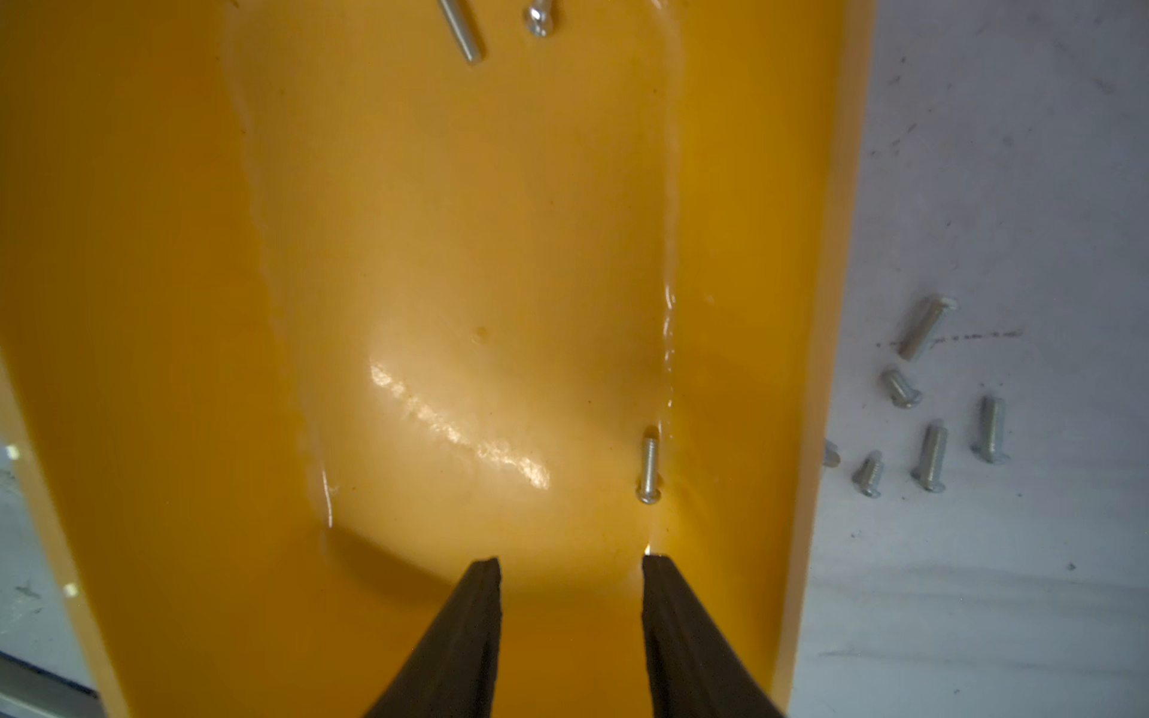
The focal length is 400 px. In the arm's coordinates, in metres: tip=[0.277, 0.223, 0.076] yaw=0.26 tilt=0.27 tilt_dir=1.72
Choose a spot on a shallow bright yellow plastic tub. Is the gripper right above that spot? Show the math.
Shallow bright yellow plastic tub: at (377, 275)
Spot straight below the gripper: (565, 462)
Error right in the picture ~ -0.064 m
Error up in the picture ~ 0.066 m
Picture right, in the arm's axes = (cos(yaw), sin(yaw)) = (cos(0.26), sin(0.26)) = (0.966, 0.257)
Picture up, in the arm's axes = (-sin(yaw), cos(yaw)) = (-0.257, 0.966)
Move = error right * picture right + error up * picture up = -0.064 * (0.966, 0.257) + 0.066 * (-0.257, 0.966) = (-0.079, 0.047) m
New position = tip + move = (0.277, 0.223) + (-0.079, 0.047) = (0.198, 0.270) m
Length of the move = sqrt((-0.079)**2 + 0.047**2) = 0.092 m
Lined up (within 0.02 m)? 0.092 >= 0.02, so no
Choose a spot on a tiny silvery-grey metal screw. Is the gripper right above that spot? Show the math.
Tiny silvery-grey metal screw: at (915, 342)
Spot straight below the gripper: (565, 462)
Error right in the picture ~ 0.130 m
Error up in the picture ~ 0.043 m
Picture right, in the arm's axes = (cos(yaw), sin(yaw)) = (cos(0.26), sin(0.26)) = (0.966, 0.257)
Picture up, in the arm's axes = (-sin(yaw), cos(yaw)) = (-0.257, 0.966)
Move = error right * picture right + error up * picture up = 0.130 * (0.966, 0.257) + 0.043 * (-0.257, 0.966) = (0.115, 0.075) m
New position = tip + move = (0.277, 0.223) + (0.115, 0.075) = (0.392, 0.298) m
Length of the move = sqrt(0.115**2 + 0.075**2) = 0.137 m
Lined up (within 0.02 m)? 0.137 >= 0.02, so no
